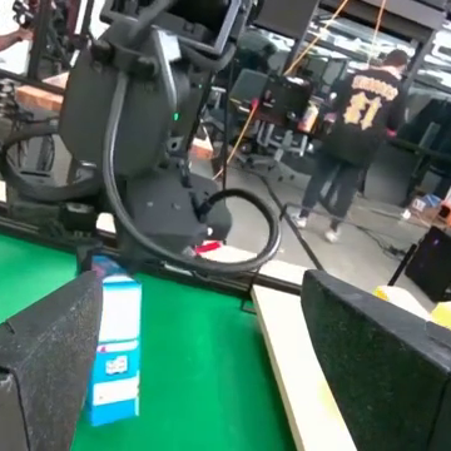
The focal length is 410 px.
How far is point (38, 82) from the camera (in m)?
1.600
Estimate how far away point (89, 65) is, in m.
0.207
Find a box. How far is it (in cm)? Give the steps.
Position in the image: (114, 400)
Opposite edges: (111, 421), (117, 264)
Size in pixels = sqrt((117 - 111)^2 + (421 - 264)^2) = 157 px
Actual size: about 13.5 cm
Depth = focal length * actual size / size in pixels = 410 * 13.5 / 157 = 35.3 cm
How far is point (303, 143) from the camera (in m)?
3.757
